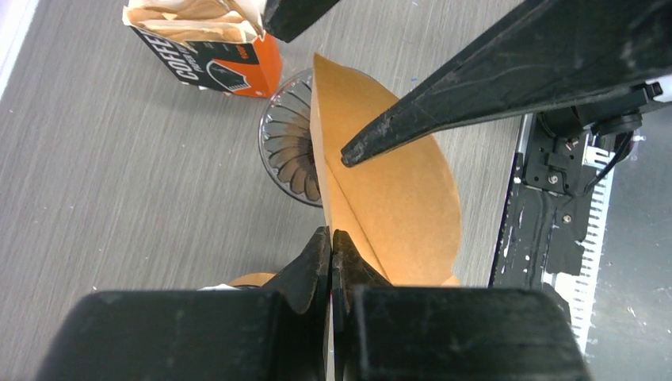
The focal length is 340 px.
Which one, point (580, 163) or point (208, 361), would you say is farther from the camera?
point (580, 163)

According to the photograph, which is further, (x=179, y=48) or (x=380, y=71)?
(x=380, y=71)

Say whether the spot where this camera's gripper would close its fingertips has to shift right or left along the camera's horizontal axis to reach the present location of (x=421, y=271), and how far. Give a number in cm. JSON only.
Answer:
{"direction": "right", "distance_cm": 4.3}

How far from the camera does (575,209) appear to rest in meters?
0.447

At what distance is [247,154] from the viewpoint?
1.515 feet

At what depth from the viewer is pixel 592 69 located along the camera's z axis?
0.049 metres

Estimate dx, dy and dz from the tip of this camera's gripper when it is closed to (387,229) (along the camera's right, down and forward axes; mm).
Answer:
(25, -1, 2)

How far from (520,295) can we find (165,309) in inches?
1.38

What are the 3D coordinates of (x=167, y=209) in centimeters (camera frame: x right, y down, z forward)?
(-22.3, 2.2, 45.3)

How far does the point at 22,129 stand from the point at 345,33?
466 millimetres

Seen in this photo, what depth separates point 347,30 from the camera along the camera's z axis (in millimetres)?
483

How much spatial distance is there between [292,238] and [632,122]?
0.394m

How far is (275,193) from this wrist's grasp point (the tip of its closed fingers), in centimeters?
31.6

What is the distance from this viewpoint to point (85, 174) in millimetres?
459

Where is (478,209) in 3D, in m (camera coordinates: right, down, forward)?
(0.188, 0.022, 0.451)

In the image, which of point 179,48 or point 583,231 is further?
point 583,231

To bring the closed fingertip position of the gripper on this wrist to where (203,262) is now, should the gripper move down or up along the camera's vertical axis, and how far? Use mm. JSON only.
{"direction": "down", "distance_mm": 73}

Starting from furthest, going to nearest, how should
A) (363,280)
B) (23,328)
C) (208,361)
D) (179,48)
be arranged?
(23,328)
(179,48)
(363,280)
(208,361)

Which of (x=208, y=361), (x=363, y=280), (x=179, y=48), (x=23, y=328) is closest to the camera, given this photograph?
(x=208, y=361)

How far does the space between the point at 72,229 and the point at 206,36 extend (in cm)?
32.1

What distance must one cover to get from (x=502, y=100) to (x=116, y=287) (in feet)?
1.685

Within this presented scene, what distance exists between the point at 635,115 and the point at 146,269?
0.584 meters

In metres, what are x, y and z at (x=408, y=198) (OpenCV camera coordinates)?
(0.032, 0.003, 0.151)

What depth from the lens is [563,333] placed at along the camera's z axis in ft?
0.104

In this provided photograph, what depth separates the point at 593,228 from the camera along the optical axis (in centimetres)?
44.5

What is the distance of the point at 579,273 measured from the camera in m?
0.437

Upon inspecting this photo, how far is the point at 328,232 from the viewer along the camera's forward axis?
0.442 feet
